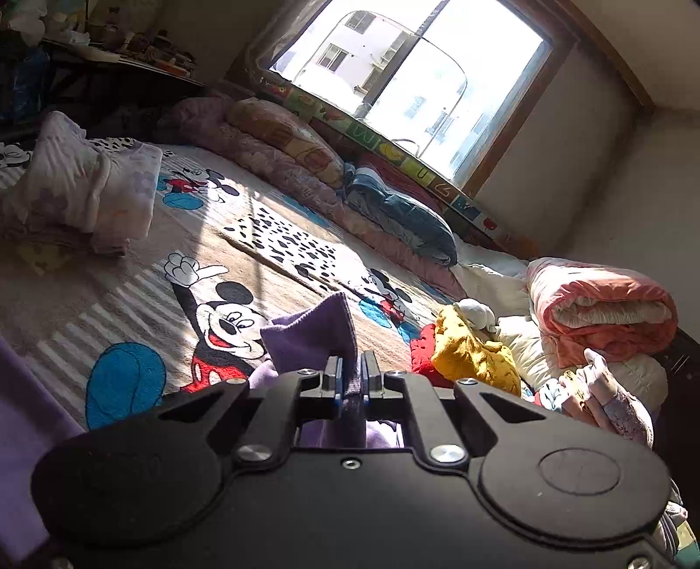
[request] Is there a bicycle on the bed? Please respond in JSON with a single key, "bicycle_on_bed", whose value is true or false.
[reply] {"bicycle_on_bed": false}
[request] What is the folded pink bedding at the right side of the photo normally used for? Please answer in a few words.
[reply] Keeping warm in bed.
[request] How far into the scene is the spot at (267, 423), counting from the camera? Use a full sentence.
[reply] Seen from the camera, the spot at (267, 423) lies at a depth of 71 mm.
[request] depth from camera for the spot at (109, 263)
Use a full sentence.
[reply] The camera sees the spot at (109, 263) at a depth of 335 mm.
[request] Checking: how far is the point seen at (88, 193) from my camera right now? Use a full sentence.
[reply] The estimated depth of the point seen at (88, 193) from the camera is 286 mm.
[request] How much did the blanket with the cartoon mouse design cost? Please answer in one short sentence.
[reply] The photo does not show what the blanket cost, so its price cannot be determined.
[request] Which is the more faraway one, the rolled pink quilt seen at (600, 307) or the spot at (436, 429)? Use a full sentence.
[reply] From the camera's viewpoint, the farther of the rolled pink quilt seen at (600, 307) and the spot at (436, 429) is the rolled pink quilt seen at (600, 307).
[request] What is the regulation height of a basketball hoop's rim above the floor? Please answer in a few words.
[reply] Ten feet (about 3.05 metres).
